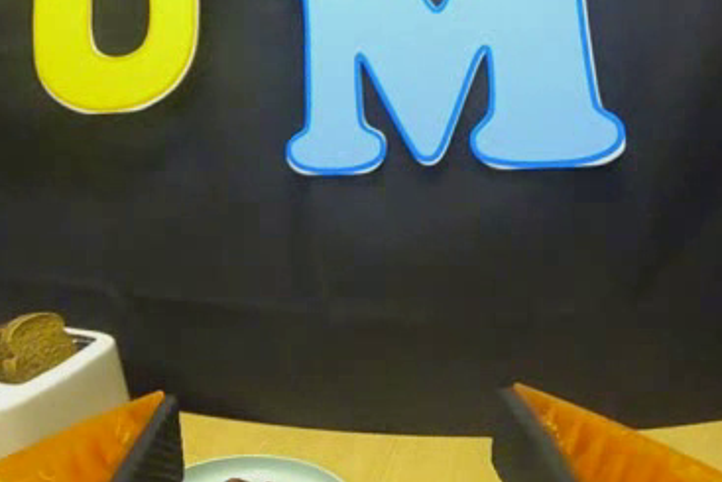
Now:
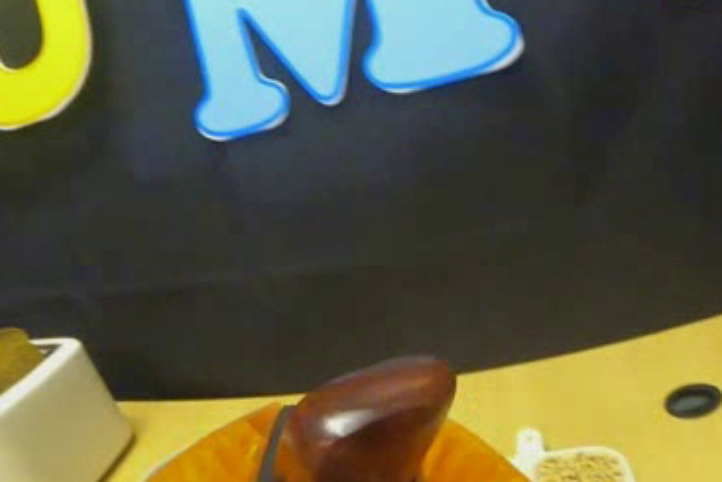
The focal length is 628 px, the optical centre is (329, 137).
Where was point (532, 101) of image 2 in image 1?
[617, 198]
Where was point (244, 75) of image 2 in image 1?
[348, 118]
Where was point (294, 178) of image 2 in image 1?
[370, 226]
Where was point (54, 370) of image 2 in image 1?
[85, 364]
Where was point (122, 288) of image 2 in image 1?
[161, 294]
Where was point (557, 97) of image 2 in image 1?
[641, 199]
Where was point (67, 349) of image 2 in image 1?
[101, 344]
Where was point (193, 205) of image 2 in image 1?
[259, 231]
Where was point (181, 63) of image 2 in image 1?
[285, 91]
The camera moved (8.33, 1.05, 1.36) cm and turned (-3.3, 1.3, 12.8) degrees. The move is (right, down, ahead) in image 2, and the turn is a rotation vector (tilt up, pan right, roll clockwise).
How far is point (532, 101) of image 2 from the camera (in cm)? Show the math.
Match in image 1: (617, 198)
Lens distortion: too large to triangulate
Depth ≈ 57.4 cm
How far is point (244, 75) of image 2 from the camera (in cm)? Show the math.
Match in image 1: (348, 118)
Lens distortion: too large to triangulate
Depth ≈ 65.9 cm
